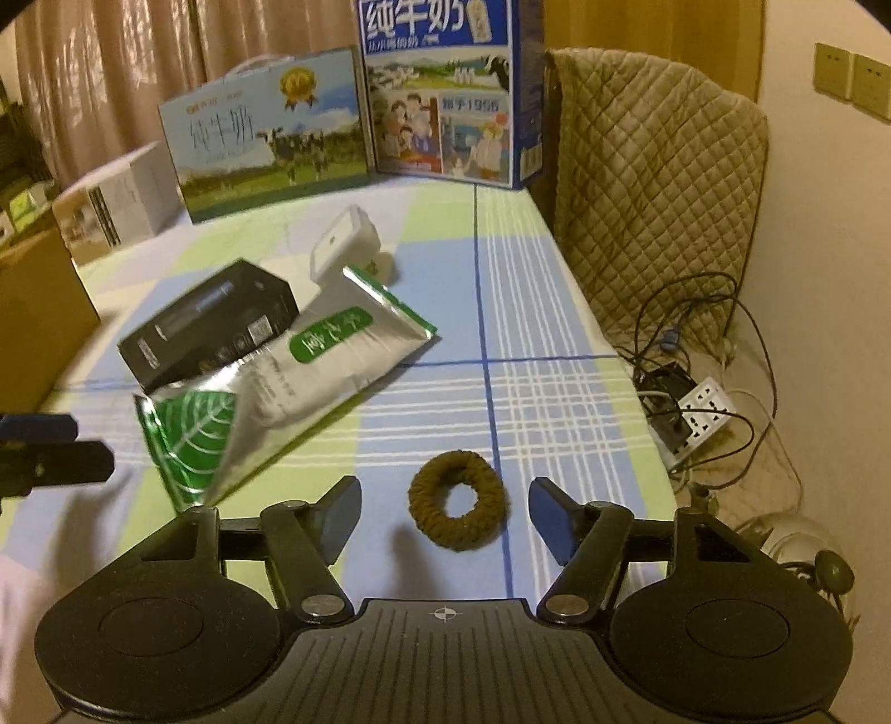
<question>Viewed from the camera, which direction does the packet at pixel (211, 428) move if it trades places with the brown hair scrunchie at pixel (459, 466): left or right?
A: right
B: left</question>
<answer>A: right</answer>
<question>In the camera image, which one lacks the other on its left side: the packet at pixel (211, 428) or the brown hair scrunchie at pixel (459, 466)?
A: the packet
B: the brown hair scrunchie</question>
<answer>A: the packet</answer>
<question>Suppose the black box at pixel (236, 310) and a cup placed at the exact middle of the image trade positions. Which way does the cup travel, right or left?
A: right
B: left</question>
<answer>B: left</answer>
